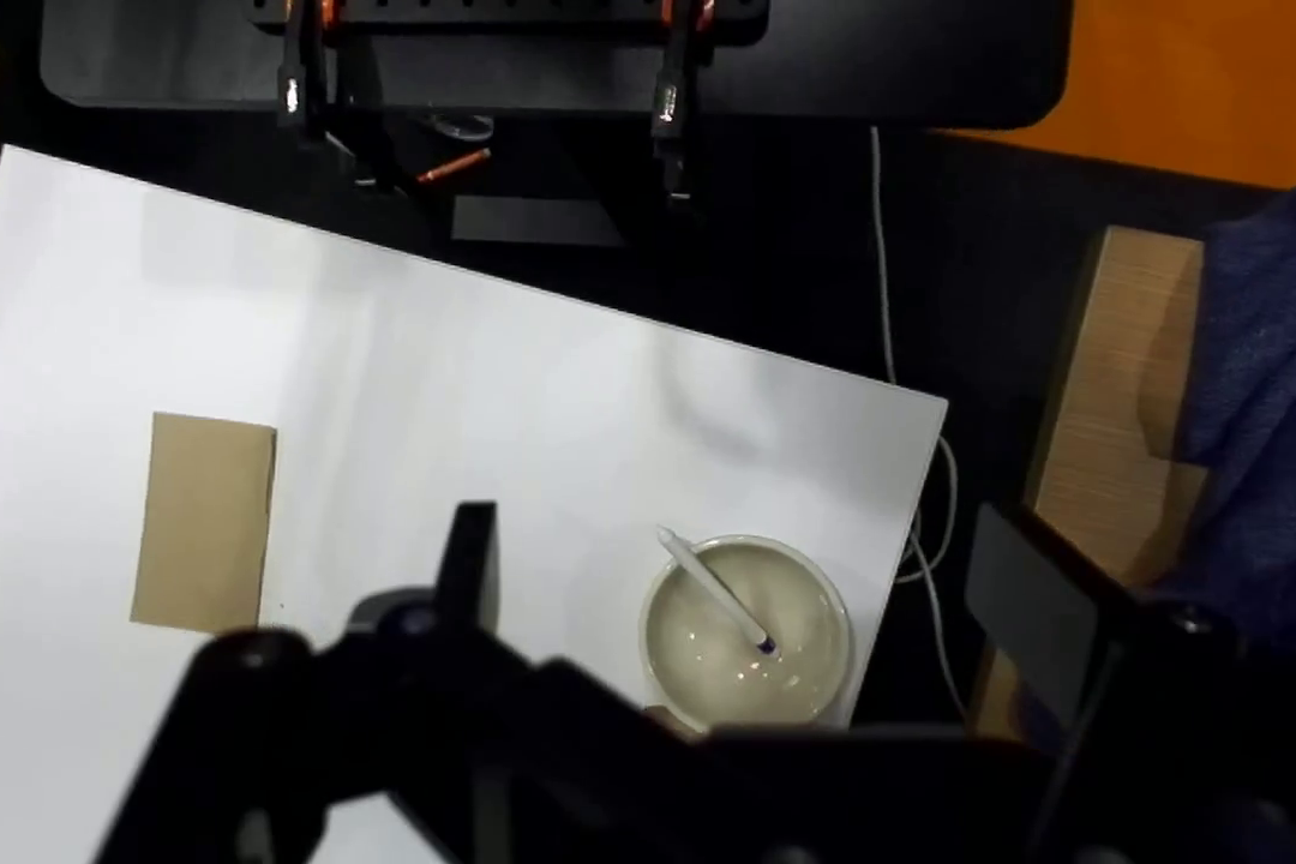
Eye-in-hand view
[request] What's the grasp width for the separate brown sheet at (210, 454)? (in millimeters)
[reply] About 98 mm.
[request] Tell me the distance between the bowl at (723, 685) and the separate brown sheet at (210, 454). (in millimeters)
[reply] About 411 mm.
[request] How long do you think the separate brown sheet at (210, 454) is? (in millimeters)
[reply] About 160 mm.
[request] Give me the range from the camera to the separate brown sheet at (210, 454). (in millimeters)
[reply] About 663 mm.
